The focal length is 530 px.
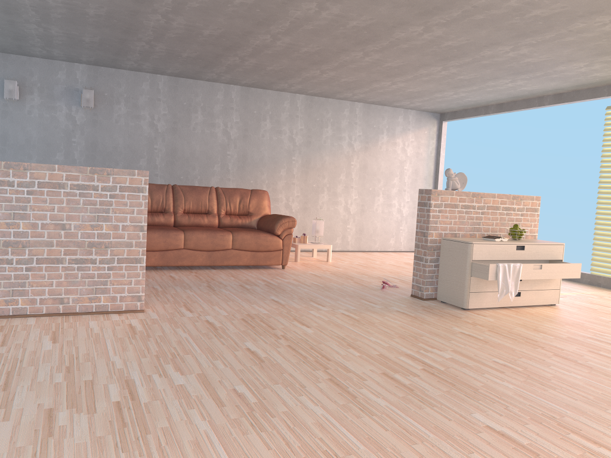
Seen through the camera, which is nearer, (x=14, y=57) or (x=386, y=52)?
(x=386, y=52)

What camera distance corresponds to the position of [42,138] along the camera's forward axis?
683cm

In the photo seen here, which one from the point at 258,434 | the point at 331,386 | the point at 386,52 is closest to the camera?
the point at 258,434

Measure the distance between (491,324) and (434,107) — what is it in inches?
212

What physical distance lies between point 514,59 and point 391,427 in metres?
4.61

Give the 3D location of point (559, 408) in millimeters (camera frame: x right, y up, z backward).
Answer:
(1226, -864, -2549)

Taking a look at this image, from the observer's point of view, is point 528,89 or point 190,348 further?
point 528,89

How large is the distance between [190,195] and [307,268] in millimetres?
1739

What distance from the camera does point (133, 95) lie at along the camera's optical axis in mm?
7234

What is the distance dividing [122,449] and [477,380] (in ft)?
6.12

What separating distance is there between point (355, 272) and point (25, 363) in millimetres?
4382

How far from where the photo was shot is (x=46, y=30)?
214 inches

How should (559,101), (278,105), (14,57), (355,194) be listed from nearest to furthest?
(14,57)
(559,101)
(278,105)
(355,194)

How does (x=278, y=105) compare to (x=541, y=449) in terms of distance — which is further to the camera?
(x=278, y=105)

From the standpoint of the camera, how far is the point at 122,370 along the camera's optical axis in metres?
2.73

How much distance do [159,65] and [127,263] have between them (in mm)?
3754

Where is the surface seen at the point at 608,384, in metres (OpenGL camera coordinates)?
(1.68, -0.86, -2.93)

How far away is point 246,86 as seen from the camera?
7.87 meters

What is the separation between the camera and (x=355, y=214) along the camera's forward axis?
8.84 m

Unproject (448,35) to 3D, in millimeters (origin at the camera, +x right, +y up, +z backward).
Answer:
(1312, 1777, -4857)

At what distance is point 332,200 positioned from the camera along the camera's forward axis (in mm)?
8632

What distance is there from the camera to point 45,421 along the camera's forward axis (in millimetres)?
2109

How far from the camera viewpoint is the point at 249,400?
2430 mm
